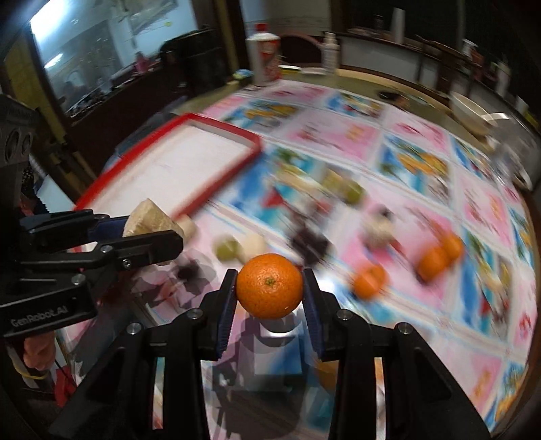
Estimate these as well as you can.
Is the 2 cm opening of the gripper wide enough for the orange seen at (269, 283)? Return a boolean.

False

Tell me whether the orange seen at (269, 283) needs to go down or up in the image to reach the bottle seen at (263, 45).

Up

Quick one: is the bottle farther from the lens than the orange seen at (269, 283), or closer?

Farther

